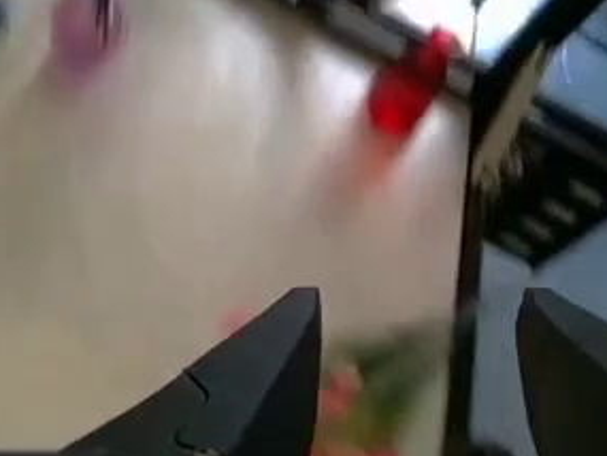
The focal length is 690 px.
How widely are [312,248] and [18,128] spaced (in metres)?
0.242

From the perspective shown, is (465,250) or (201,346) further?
(465,250)

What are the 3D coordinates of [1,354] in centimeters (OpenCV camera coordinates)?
(-18.4, 7.7, 43.1)

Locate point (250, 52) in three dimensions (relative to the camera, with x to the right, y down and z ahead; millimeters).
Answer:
(-50, -168, 656)

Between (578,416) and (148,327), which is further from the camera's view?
(148,327)

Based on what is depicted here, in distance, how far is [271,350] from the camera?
0.082 m

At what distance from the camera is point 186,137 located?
57.5cm

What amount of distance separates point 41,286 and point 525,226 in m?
0.626

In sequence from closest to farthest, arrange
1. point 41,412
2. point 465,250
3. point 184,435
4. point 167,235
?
point 184,435, point 41,412, point 167,235, point 465,250

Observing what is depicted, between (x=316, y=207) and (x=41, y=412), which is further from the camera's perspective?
(x=316, y=207)

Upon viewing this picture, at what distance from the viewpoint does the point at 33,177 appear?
49.9 cm

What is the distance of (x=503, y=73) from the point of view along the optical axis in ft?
2.390

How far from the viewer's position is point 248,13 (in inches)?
26.86

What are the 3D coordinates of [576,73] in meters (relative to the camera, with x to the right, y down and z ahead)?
(0.976, -0.553, 2.401)

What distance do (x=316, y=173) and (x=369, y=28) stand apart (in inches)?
8.11

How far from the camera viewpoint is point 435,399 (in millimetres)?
547

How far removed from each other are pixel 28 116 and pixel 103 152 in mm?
60

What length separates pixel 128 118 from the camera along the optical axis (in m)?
0.560

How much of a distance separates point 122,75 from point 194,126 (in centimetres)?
7.3

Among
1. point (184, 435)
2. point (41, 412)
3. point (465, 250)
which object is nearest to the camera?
point (184, 435)

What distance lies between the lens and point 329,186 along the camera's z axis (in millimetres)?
614

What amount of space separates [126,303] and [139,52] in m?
0.238

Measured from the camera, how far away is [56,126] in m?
0.528
